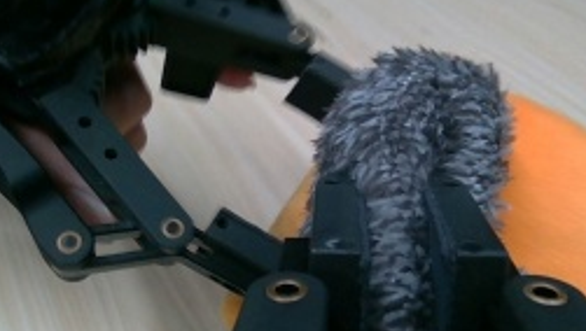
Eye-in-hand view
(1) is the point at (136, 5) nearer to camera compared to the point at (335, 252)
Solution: no
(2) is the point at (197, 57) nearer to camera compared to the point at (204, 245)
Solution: no
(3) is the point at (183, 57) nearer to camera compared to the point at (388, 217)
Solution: no
